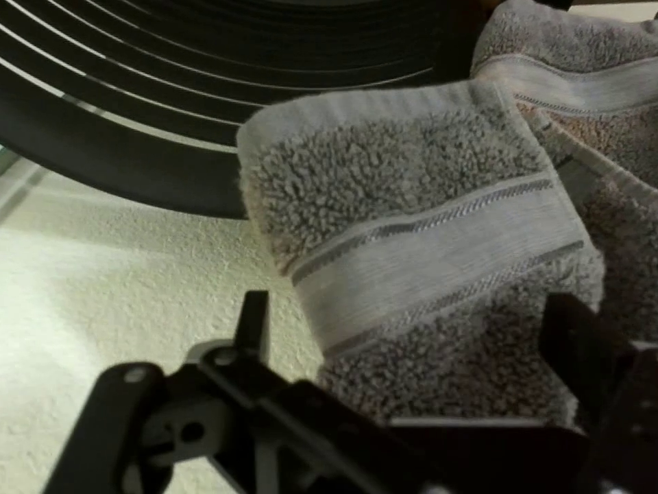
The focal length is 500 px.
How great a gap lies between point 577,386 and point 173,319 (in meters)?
0.34

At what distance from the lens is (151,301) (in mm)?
426

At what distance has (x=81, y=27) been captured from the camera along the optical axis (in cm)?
40.8

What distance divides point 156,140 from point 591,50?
0.32 metres

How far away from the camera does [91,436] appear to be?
8.8cm

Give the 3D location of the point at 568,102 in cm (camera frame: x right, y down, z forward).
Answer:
(16.2, -9.8, 34.6)

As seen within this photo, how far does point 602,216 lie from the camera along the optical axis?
231 millimetres

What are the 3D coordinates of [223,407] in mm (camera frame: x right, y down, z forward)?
(-23, 34, 107)

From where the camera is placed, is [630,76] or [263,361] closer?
[263,361]

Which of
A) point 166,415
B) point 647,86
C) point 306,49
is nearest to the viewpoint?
point 166,415

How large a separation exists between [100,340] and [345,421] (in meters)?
0.37

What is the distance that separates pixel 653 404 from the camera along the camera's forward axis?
94mm

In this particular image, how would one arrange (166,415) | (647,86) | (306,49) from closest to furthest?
(166,415) < (647,86) < (306,49)

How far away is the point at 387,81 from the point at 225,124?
0.458 ft

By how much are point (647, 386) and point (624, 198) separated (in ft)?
0.49

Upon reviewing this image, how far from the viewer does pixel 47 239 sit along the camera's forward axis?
0.48 metres

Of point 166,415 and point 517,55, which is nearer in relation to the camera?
point 166,415

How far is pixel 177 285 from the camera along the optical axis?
437mm

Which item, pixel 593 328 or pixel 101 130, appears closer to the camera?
pixel 593 328

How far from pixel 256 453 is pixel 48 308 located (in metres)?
0.40

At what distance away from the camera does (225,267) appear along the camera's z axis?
17.68 inches

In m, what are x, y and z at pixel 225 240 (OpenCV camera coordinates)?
(-0.098, -0.006, 0.473)

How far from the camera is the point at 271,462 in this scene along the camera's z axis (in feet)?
0.32
